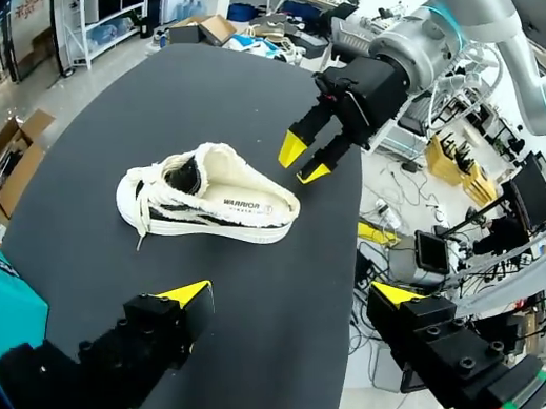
> How much farther from the camera is point [263, 43] than point [332, 252]?
A: 19.3 inches B: 27.1 inches C: 38.1 inches
B
> I want to know how far point [263, 43] is from point [446, 46].
A: 45.0 inches B: 27.4 inches
A
> dist point [258, 187] to point [332, 252]?
A: 3.5 inches B: 5.9 inches
B
> Out of point [357, 82] and point [258, 187], which is closer in?
A: point [357, 82] B: point [258, 187]
A
> Under 3.6 inches from the camera, point [446, 46]?
A: Yes B: No
B
> Need depth of point [336, 302] from the camera.
A: 11.4 inches B: 24.8 inches
A
